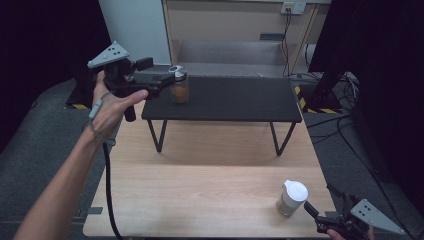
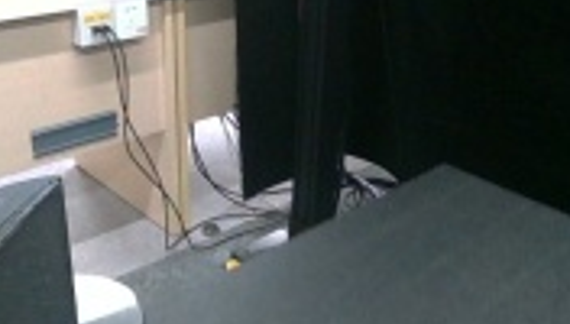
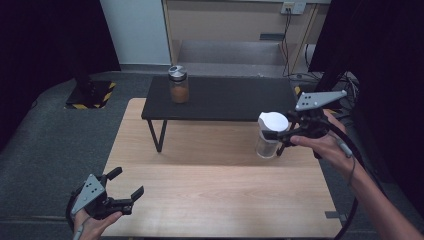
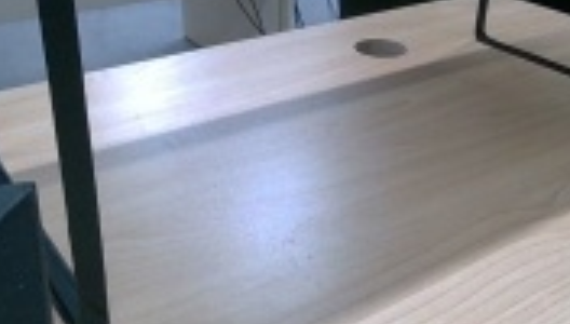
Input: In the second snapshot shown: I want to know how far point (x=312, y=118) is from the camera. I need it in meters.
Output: 1.69 meters
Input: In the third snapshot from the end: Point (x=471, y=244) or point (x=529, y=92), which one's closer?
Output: point (x=471, y=244)
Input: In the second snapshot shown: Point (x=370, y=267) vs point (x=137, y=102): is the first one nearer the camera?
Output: yes
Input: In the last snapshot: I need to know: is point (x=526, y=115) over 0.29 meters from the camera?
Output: yes
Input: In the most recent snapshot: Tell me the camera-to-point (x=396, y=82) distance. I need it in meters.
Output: 0.73 meters
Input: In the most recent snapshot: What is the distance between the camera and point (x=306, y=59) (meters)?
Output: 0.79 meters
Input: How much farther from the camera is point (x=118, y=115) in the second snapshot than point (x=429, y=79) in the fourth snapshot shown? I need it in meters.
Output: 1.13 meters
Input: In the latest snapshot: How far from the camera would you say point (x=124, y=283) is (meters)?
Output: 0.43 meters
